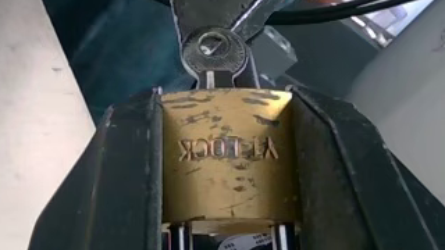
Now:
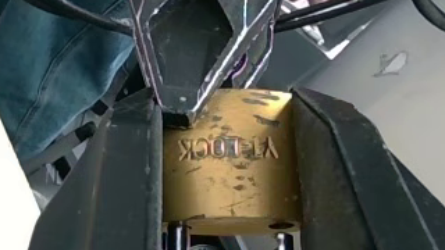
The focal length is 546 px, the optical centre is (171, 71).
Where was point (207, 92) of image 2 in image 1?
moved
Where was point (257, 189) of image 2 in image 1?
moved
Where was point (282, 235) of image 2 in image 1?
on the gripper
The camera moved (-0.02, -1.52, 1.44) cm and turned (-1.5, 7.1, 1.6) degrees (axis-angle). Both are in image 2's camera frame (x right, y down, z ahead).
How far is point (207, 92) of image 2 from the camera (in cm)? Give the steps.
Same point in image 1: it moved, so can't triangulate
Depth by eye ~ 9.4 cm
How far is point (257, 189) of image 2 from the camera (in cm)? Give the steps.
Same point in image 1: it moved, so can't triangulate
Depth by eye ~ 8.7 cm
